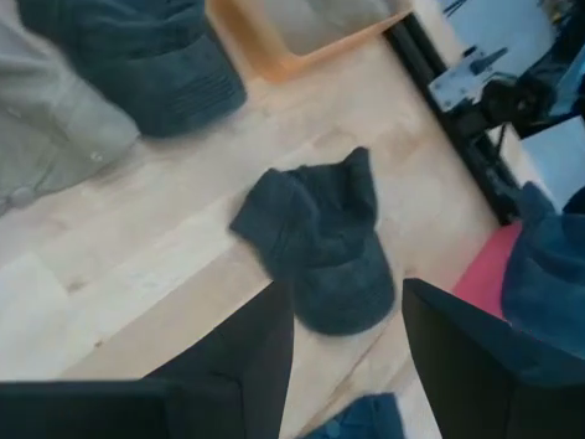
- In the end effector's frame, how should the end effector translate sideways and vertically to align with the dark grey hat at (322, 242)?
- right: 0.005 m, down: 0.102 m
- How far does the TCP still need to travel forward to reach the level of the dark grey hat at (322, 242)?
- 0.271 m
